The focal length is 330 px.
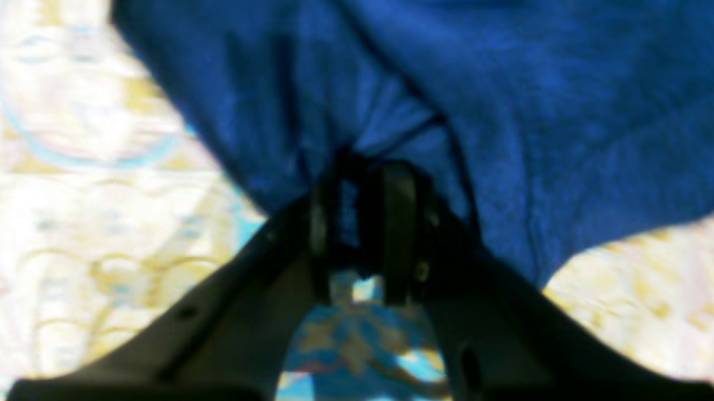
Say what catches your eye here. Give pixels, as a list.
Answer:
- cloth (524,107)

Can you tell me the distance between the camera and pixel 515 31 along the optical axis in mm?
106

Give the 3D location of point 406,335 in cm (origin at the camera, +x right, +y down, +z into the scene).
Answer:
(1.9, 5.3, 12.6)

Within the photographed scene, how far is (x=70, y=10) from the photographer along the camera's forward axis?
11.8 cm

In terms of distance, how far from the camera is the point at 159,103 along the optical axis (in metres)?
0.12

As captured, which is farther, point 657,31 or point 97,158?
point 97,158

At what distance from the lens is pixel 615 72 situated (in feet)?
0.35

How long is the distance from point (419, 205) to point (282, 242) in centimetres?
3.8

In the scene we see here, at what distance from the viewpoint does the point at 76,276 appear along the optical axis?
132 mm

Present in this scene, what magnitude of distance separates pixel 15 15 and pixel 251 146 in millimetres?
95

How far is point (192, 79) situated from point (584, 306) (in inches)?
6.38

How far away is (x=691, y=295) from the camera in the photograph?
12.0 centimetres

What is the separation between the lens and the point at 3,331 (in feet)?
0.45

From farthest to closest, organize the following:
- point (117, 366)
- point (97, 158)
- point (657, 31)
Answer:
point (97, 158)
point (657, 31)
point (117, 366)

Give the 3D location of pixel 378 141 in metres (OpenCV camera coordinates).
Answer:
(0.007, -0.020, 0.110)

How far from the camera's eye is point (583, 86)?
0.357 feet

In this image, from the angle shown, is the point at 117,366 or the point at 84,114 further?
the point at 84,114

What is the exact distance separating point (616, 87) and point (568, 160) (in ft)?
0.10
